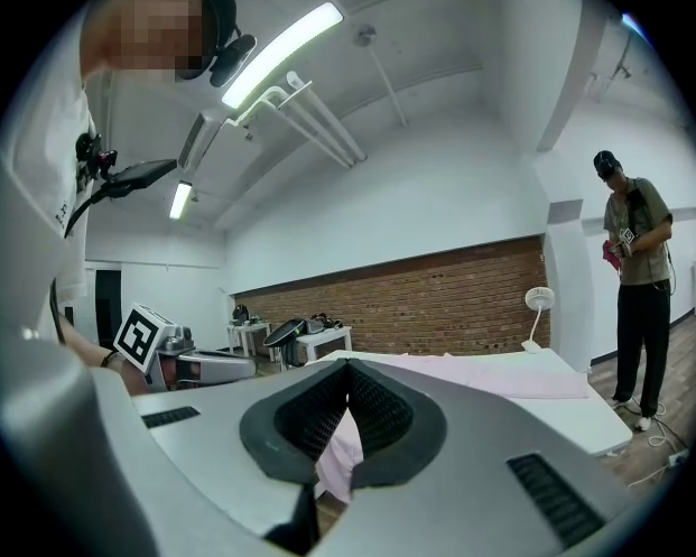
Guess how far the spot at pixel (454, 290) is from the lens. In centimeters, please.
roughly 150.6 centimeters
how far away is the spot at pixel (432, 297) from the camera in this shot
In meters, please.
roughly 1.617 meters
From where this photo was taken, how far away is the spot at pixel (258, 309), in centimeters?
roughly 317.5 centimeters
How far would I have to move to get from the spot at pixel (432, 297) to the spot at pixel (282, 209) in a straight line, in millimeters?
roughly 2586 millimeters
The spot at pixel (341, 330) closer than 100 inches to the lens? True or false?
true
